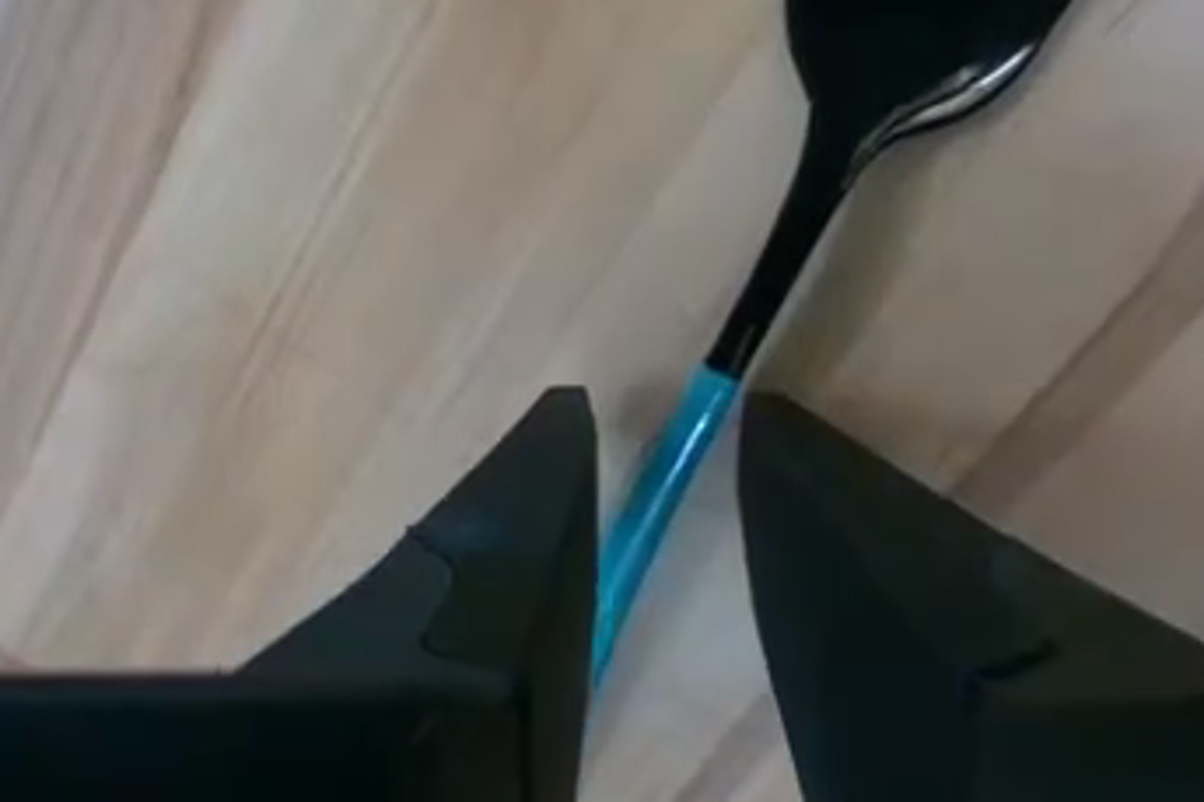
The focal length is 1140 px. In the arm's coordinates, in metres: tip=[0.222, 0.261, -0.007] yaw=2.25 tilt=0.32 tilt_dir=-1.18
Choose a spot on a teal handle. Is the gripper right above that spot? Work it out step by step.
Teal handle: at (663, 485)
Going straight down, the gripper lands at: (673, 436)
Offset right in the image ≈ -0.001 m
Offset up in the image ≈ -0.004 m
Image right, in the arm's axes = (cos(yaw), sin(yaw)) = (cos(2.25), sin(2.25)) = (-0.628, 0.778)
Image up, in the arm's axes = (-sin(yaw), cos(yaw)) = (-0.778, -0.628)
Move = offset right * image right + offset up * image up = -0.001 * (-0.628, 0.778) + (-0.004) * (-0.778, -0.628) = (0.004, 0.002) m
Target = tip + move = (0.222, 0.261) + (0.004, 0.002) = (0.226, 0.263) m
Length of the move = sqrt(0.004^2 + 0.002^2) = 0.004 m
Lined up (within 0.02 m)? 0.004 < 0.02, so yes
